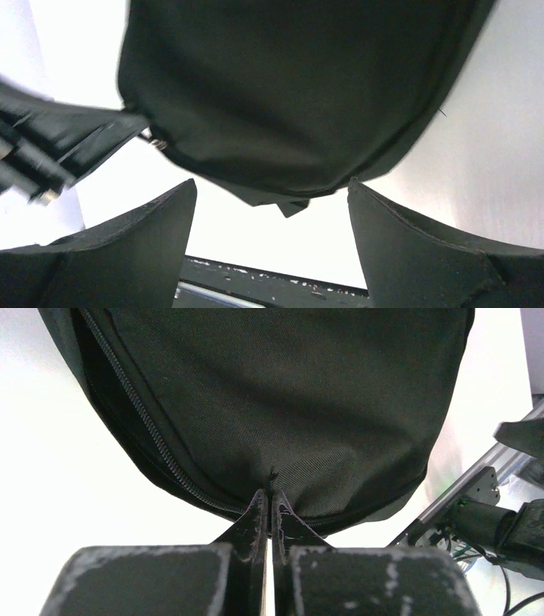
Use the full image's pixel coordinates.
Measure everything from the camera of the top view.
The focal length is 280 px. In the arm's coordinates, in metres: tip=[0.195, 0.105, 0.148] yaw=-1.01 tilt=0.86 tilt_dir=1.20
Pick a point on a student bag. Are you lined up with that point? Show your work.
Student bag: at (288, 83)
Spot straight below the gripper: (331, 156)
Gap right in the picture: about -0.037 m
Gap up in the picture: about 0.054 m
Picture right, in the arm's axes = (cos(yaw), sin(yaw)) = (cos(-1.01), sin(-1.01)) = (0.532, -0.847)
Picture up, in the arm's axes = (-sin(yaw), cos(yaw)) = (0.847, 0.532)
Move = gap right * picture right + gap up * picture up = -0.037 * (0.532, -0.847) + 0.054 * (0.847, 0.532) = (0.026, 0.060) m
Target = tip + move = (0.195, 0.105) + (0.026, 0.060) = (0.221, 0.165) m
Distance to move = sqrt(0.026^2 + 0.060^2) = 0.065 m
Lined up (within 0.02 m)? 0.065 >= 0.02, so no
